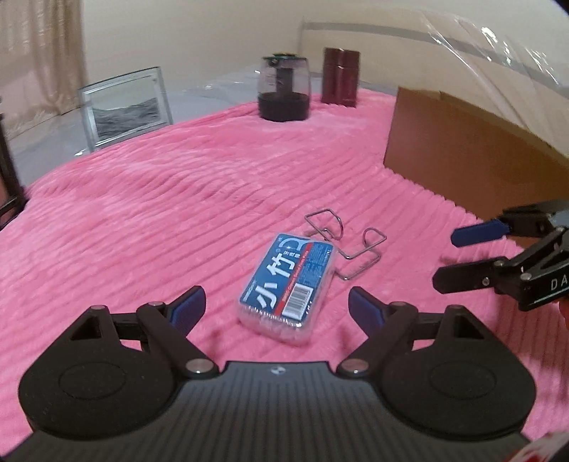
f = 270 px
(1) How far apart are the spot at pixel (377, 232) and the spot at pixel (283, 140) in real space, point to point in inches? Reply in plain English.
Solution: 10.5 inches or so.
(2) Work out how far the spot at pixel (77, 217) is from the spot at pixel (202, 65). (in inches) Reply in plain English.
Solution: Around 44.1 inches.
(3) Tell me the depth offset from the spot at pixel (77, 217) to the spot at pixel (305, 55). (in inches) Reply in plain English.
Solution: By about 44.7 inches.
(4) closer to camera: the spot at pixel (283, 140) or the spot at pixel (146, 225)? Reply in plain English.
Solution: The spot at pixel (146, 225) sits closer.
